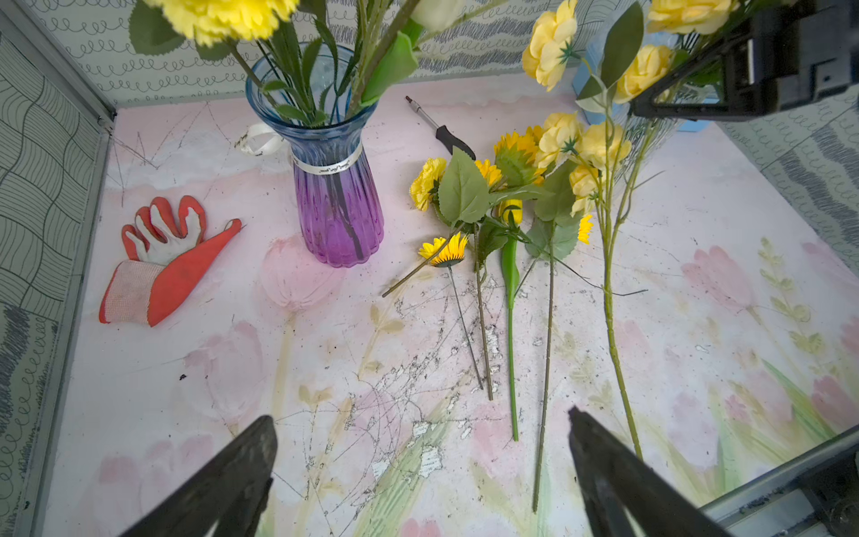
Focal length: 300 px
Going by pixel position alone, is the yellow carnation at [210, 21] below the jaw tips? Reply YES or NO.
NO
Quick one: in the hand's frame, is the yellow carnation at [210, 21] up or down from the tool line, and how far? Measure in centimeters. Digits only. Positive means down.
-10.9
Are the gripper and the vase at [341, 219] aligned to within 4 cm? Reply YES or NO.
NO
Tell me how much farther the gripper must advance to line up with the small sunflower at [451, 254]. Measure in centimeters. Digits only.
28.8
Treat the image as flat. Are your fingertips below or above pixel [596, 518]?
above
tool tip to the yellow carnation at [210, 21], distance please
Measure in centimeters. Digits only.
14.3
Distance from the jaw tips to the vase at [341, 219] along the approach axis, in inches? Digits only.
9.6
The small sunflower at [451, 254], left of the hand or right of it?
right
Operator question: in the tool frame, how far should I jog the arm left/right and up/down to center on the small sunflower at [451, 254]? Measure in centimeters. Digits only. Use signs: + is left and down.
[-3.6, 8.0]
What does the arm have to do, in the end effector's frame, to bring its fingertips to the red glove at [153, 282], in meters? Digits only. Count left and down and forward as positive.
[0.316, 0.092, 0.242]
